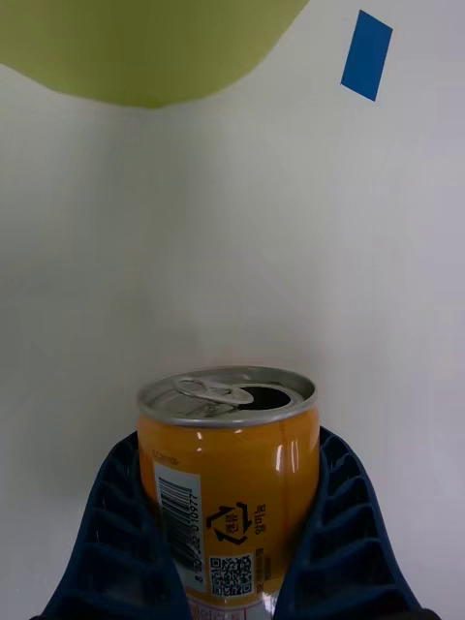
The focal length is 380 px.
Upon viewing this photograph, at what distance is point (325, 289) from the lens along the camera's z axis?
0.543 feet

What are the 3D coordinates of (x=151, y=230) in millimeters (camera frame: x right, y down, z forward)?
(-30, -31, 144)

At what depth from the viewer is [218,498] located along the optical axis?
0.306 feet

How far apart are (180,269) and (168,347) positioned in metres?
0.03

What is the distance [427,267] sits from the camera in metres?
0.18

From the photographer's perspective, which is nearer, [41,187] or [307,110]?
[41,187]

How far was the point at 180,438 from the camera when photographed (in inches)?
3.72

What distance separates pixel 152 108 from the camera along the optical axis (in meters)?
0.14

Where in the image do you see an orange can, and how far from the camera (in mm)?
(229, 475), 93 mm

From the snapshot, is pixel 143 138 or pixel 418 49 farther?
pixel 418 49

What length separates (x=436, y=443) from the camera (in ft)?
0.60

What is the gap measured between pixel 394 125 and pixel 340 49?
4.2 centimetres

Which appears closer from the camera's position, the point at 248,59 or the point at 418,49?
the point at 248,59

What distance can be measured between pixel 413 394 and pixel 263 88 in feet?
0.50

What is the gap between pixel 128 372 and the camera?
0.461ft

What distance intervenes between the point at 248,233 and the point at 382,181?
72mm

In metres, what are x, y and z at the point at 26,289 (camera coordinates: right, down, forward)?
(-0.071, -0.007, 0.130)

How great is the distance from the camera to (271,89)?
0.521 feet
